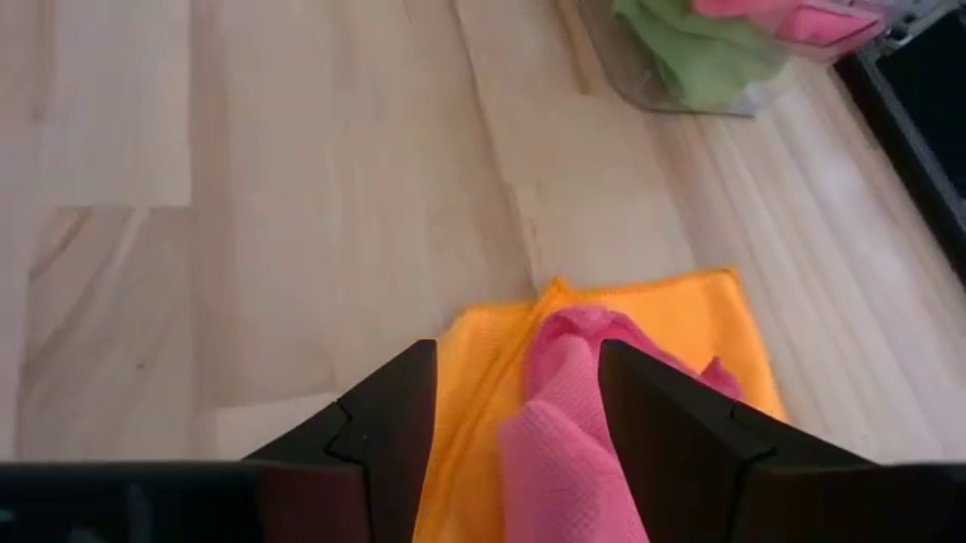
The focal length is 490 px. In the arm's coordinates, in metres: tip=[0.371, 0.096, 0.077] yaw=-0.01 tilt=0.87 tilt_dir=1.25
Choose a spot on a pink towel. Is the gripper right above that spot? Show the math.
Pink towel: pixel (568, 503)
Going straight down, the gripper lands at: (425, 422)
Error right in the image ≈ 0.027 m
Error up in the image ≈ -0.029 m
Image right, in the arm's axes = (cos(yaw), sin(yaw)) = (cos(-0.01), sin(-0.01)) = (1.000, -0.010)
Image up, in the arm's axes = (-sin(yaw), cos(yaw)) = (0.010, 1.000)
Move = error right × image right + error up × image up = 0.027 × (1.000, -0.010) + (-0.029) × (0.010, 1.000) = (0.027, -0.029) m
Goal = tip + move = (0.371, 0.096) + (0.027, -0.029) = (0.398, 0.067) m
Distance to move = √(0.027² + (-0.029)²) = 0.040 m
Lined up (within 0.02 m)? 0.040 ≥ 0.02, so no
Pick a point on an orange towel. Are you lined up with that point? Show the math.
Orange towel: pixel (689, 309)
Going straight down, the gripper lands at: (425, 422)
Error right in the image ≈ 0.138 m
Error up in the image ≈ 0.066 m
Image right, in the arm's axes = (cos(yaw), sin(yaw)) = (cos(-0.01), sin(-0.01)) = (1.000, -0.010)
Image up, in the arm's axes = (-sin(yaw), cos(yaw)) = (0.010, 1.000)
Move = error right × image right + error up × image up = 0.138 × (1.000, -0.010) + 0.066 × (0.010, 1.000) = (0.139, 0.065) m
Goal = tip + move = (0.371, 0.096) + (0.139, 0.065) = (0.510, 0.161) m
Distance to move = √(0.139² + 0.065²) = 0.153 m
Lined up (within 0.02 m)? 0.153 ≥ 0.02, so no
